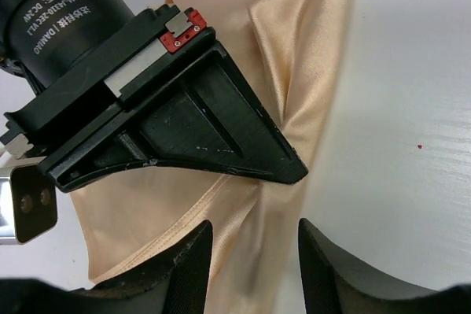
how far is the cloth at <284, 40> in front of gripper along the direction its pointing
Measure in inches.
~4.5 inches
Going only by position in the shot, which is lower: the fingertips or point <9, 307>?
point <9, 307>
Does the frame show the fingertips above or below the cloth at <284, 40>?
below
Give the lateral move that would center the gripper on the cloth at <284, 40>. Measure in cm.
2.0 centimeters to the right
